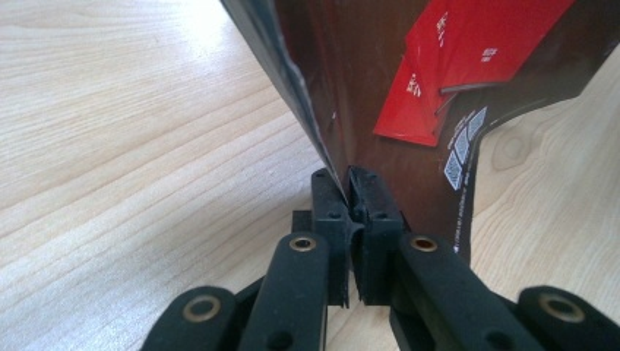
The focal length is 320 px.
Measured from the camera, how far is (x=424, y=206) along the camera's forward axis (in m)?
0.161

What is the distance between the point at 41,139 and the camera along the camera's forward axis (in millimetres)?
143

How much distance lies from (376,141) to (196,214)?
0.281 ft

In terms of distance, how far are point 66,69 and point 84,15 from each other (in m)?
0.046

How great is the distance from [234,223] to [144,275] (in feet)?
0.137

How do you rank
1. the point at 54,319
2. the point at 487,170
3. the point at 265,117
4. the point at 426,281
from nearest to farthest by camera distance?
the point at 426,281
the point at 54,319
the point at 265,117
the point at 487,170

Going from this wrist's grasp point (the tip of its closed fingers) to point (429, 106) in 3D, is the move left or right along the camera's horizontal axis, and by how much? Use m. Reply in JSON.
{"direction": "right", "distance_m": 0.043}

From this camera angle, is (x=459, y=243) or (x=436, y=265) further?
(x=459, y=243)

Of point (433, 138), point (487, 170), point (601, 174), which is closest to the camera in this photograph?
point (433, 138)

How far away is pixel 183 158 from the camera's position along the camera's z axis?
0.512 feet

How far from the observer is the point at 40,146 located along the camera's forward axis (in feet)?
0.462

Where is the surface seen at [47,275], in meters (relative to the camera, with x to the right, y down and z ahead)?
(-0.098, 0.037, 0.117)

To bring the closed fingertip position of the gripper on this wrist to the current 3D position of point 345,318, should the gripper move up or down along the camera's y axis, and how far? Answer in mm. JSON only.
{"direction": "down", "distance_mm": 54}

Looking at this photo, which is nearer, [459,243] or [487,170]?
[459,243]

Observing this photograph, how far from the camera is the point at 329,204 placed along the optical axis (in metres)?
0.088

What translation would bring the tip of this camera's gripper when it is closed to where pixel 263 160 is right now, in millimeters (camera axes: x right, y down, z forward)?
(-34, -16, 54)

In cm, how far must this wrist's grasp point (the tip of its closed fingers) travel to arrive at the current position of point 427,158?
7.1

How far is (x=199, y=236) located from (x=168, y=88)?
88mm

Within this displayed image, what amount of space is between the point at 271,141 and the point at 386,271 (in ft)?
0.371

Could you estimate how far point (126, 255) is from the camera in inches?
5.03

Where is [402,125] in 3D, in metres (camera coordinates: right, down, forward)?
(0.039, -0.021, 0.132)

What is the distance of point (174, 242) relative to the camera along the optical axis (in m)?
0.135

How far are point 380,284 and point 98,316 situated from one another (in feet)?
0.343

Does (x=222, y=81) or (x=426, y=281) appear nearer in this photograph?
(x=426, y=281)

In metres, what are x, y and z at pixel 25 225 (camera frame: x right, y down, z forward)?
(-0.112, 0.020, 0.124)

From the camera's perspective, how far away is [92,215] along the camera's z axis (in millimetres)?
132

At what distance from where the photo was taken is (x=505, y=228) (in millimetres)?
183
